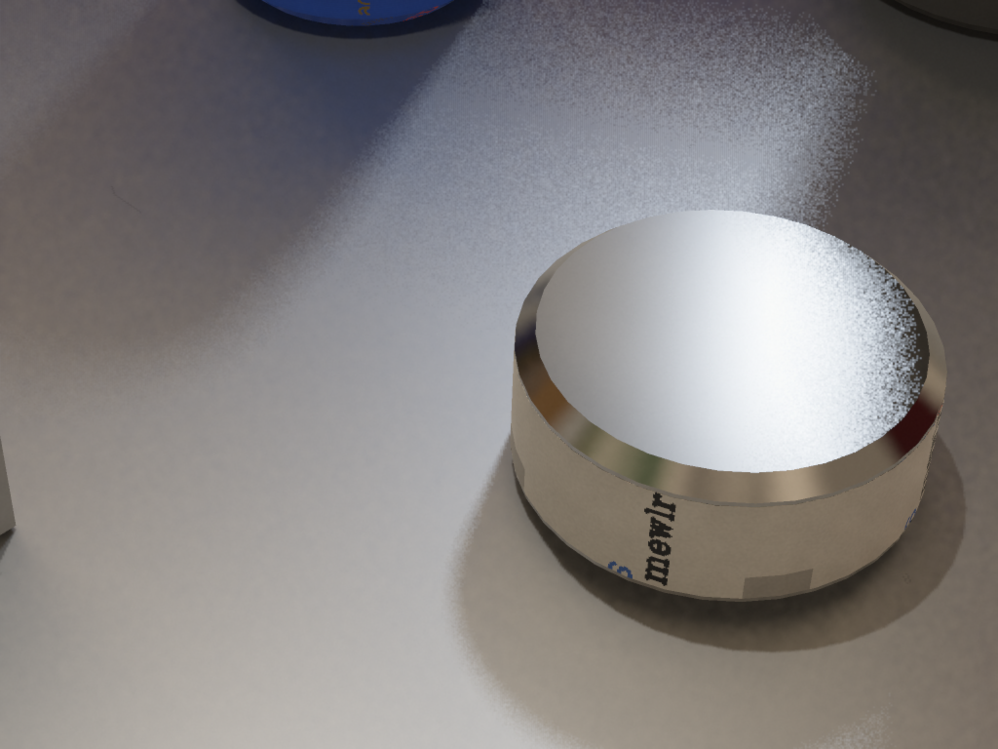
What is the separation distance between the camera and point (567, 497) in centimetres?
43.0

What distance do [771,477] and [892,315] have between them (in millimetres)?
53

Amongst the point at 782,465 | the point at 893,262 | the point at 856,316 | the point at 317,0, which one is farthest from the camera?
the point at 317,0

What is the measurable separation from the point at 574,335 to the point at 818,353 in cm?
4.7

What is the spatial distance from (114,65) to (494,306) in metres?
0.130

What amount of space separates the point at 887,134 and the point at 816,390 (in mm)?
139

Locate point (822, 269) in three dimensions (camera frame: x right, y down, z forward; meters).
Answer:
(0.065, -0.021, 0.454)

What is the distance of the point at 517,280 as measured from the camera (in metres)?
0.503

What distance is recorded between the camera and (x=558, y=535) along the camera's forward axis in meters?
0.440

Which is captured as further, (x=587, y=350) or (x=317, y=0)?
(x=317, y=0)

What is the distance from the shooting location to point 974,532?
0.450 metres

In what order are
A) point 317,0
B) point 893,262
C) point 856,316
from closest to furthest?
point 856,316 < point 893,262 < point 317,0

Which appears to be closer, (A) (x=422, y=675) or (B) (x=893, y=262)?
(A) (x=422, y=675)

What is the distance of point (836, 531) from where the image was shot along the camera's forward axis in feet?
1.384

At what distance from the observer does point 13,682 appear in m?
0.416

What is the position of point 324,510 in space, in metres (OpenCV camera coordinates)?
(-0.035, 0.027, 0.450)

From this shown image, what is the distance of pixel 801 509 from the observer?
0.414 m

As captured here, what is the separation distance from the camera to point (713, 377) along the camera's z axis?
430 mm

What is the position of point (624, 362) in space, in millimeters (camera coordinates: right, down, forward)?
(24, -2, 432)

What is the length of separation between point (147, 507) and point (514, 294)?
3.94 inches

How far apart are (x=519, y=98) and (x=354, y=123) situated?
0.042m

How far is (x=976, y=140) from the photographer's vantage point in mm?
546

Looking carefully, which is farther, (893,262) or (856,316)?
(893,262)
